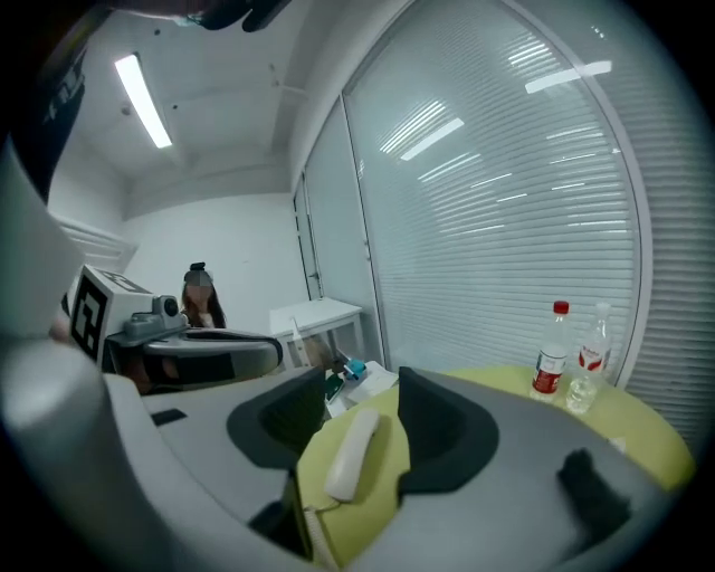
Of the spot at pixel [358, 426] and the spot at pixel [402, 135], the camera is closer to the spot at pixel [358, 426].
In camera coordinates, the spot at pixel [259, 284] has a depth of 2.57 m.
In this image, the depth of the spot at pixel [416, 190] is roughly 0.65 m.
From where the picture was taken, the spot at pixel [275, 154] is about 2.47 m away.
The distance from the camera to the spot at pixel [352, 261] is 1.23 m.
